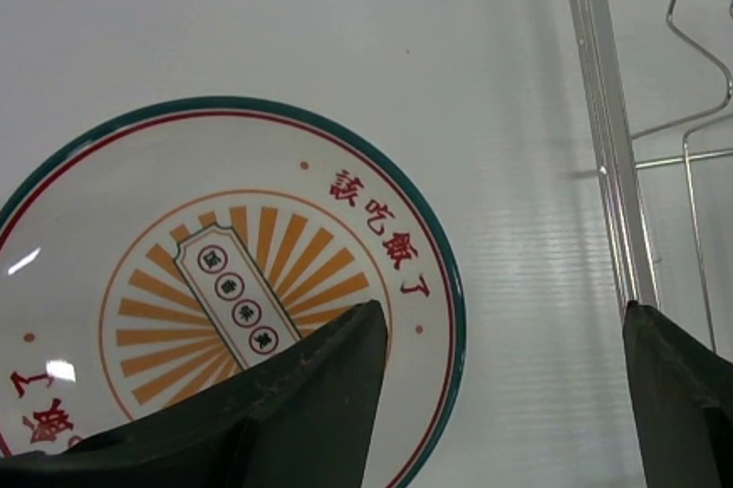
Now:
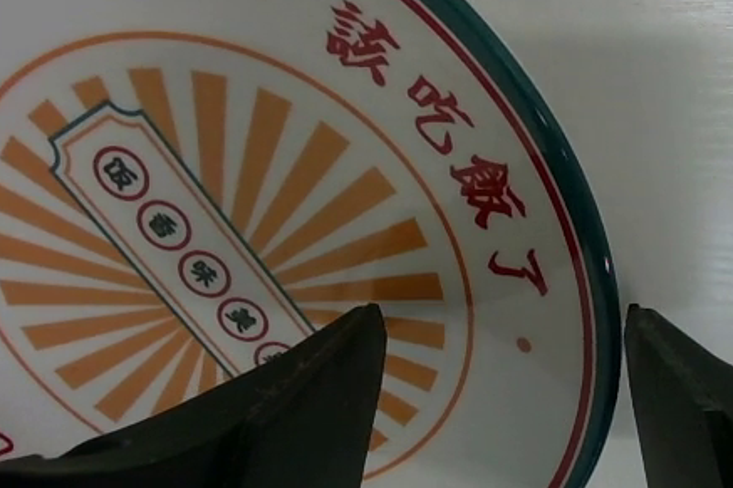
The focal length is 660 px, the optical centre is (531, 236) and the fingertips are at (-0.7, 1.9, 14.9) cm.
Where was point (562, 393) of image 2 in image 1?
[439, 356]
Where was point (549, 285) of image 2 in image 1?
[430, 291]
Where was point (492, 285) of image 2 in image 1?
[402, 300]
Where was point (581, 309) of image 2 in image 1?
[447, 304]
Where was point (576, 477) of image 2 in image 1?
[446, 407]
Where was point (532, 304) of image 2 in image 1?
[422, 305]
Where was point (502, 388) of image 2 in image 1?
[409, 358]
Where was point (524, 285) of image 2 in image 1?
[418, 295]
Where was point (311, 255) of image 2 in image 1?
[308, 297]
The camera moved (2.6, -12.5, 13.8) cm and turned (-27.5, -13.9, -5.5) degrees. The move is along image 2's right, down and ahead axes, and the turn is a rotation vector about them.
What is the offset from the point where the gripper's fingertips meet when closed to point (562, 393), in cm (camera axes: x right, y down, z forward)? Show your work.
In image 1: (439, 356)
Lens distortion: small
Without the rotation = (439, 356) rotated by (27.5, 13.9, 5.5) degrees = (607, 29)
Disparity in y = 29 - 393 = -364 px
Pixels from centre = 29 - 236 = -207 px
Depth = (focal length * move down - pixels from centre * move ahead) / disparity = (660 * (-12.5) - (-207) * 13.8) / (-364) = (-8250 - (-2856.6)) / (-364) = -5393.4 / (-364) = 14.8 cm
Right of the camera = (x - centre x) * depth / focal length = (562 - 531) * 14.8 / 660 = 0.7 cm
Down from the camera = (y - centre y) * depth / focal length = (393 - 236) * 14.8 / 660 = 3.5 cm
Offset = (right, down, depth) - fingertips = (0.7, 3.5, 14.8) - (-0.7, 1.9, 14.9) = (1.4, 1.6, -0.1) cm
If I closed now, would that point be between the fingertips? yes
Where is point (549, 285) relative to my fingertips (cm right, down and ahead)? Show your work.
In image 1: (430, 291)
Lens distortion: small
Without the rotation = (430, 291) rotated by (27.5, 13.9, 5.5) degrees = (604, -44)
Disparity in y = -44 - 285 = -329 px
Pixels from centre = -44 - 236 = -280 px
Depth = (focal length * move down - pixels from centre * move ahead) / disparity = (660 * (-12.5) - (-280) * 13.8) / (-329) = (-8250 - (-3864)) / (-329) = -4386 / (-329) = 13.3 cm
Right of the camera = (x - centre x) * depth / focal length = (549 - 531) * 13.3 / 660 = 0.4 cm
Down from the camera = (y - centre y) * depth / focal length = (285 - 236) * 13.3 / 660 = 1.0 cm
Offset = (right, down, depth) - fingertips = (0.4, 1.0, 13.3) - (-0.7, 1.9, 14.9) = (1.1, -0.9, -1.6) cm
If I closed now, would that point be between the fingertips? maybe
